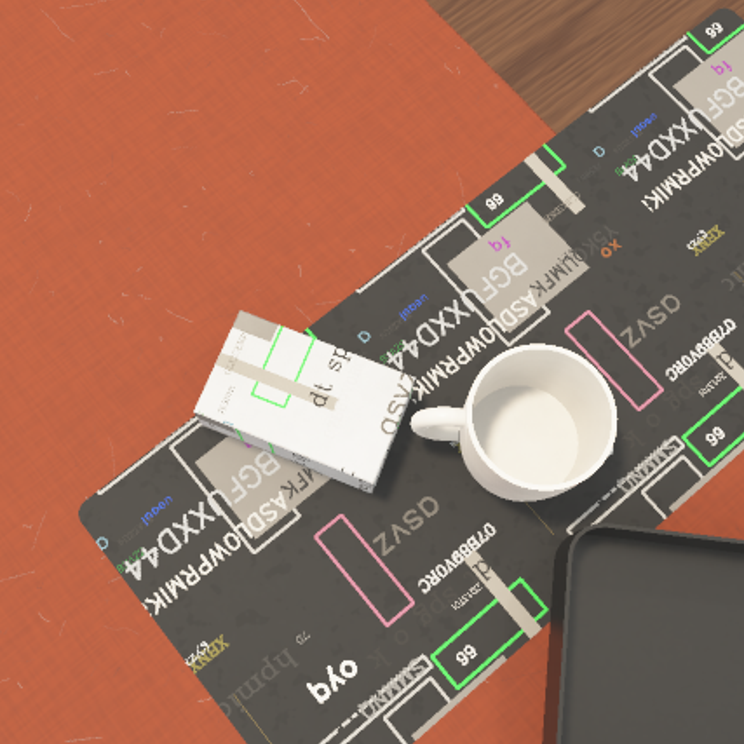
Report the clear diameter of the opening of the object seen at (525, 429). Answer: 72 mm.
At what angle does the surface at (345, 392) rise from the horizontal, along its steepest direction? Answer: 0 deg.
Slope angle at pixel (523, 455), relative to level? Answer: 0 deg.
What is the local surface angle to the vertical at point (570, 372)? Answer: 1 deg.
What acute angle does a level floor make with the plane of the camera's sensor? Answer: 16 deg.
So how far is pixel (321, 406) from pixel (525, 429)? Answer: 122 mm.
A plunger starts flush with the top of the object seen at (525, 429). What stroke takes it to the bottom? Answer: 62 mm.
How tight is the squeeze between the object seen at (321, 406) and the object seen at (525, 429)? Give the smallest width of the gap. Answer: 6 mm.
